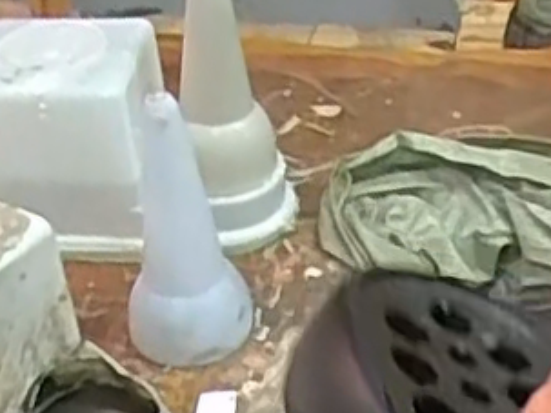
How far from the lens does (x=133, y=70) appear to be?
63.2 centimetres

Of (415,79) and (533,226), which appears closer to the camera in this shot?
(533,226)

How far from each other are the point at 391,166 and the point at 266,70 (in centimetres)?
20.9

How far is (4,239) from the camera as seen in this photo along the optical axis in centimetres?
49.7

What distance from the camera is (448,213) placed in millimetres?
695

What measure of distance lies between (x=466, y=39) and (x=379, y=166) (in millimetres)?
235

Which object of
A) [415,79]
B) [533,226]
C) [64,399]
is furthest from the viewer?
[415,79]

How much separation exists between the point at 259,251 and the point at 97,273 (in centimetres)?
10.0

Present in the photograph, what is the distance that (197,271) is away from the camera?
1.922 ft

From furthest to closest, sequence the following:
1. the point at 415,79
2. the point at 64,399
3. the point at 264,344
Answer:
the point at 415,79
the point at 264,344
the point at 64,399

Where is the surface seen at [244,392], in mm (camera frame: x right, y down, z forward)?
(-16, 99, 570)

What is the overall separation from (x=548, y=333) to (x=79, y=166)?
31.2 centimetres

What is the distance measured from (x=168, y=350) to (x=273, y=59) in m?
0.365

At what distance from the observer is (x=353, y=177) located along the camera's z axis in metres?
0.687

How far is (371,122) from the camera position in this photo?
2.589 ft

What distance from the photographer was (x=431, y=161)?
0.698m

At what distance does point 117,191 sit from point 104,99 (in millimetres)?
59

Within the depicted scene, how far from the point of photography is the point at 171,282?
58.3 cm

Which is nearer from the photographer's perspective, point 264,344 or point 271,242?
point 264,344

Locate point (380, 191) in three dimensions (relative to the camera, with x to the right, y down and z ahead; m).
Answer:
(0.067, -0.009, 0.690)

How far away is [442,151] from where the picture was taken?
0.696m

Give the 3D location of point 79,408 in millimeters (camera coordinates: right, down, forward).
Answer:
(-96, 99, 523)
